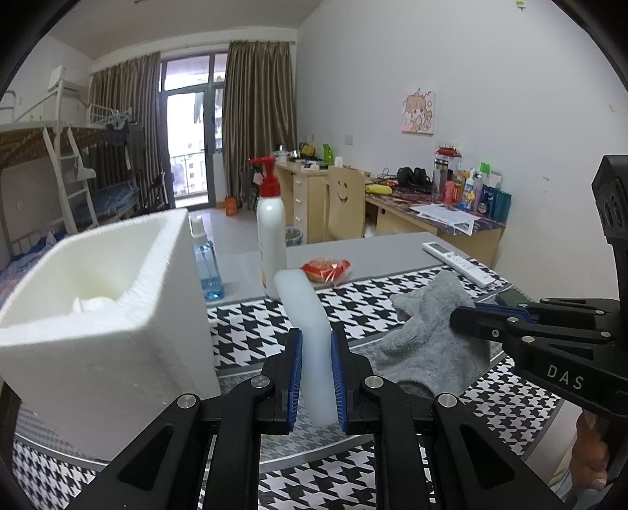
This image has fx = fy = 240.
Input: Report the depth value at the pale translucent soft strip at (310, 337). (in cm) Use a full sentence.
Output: The camera is separated from the pale translucent soft strip at (310, 337) by 12.8 centimeters.
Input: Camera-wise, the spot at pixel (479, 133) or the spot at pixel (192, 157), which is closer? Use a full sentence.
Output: Between the spot at pixel (192, 157) and the spot at pixel (479, 133), the nearer to the camera turns out to be the spot at pixel (479, 133).
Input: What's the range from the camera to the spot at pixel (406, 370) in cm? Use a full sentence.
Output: In this image, the depth of the spot at pixel (406, 370) is roughly 15.2 centimeters.
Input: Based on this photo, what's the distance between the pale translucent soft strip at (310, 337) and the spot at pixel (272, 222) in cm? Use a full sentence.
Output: A string stretched from the pale translucent soft strip at (310, 337) to the spot at pixel (272, 222) would measure 20.3 centimeters.
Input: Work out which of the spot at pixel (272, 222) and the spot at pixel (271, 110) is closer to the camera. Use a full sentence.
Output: Of the two, the spot at pixel (272, 222) and the spot at pixel (271, 110), the one nearest the camera is the spot at pixel (272, 222).
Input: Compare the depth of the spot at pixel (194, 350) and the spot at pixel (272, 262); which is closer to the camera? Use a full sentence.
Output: Between the spot at pixel (194, 350) and the spot at pixel (272, 262), the one more in the foreground is the spot at pixel (194, 350).
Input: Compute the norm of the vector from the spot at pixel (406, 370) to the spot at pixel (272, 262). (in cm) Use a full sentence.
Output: The real-world distance between the spot at pixel (406, 370) and the spot at pixel (272, 262) is approximately 22.6 centimeters.
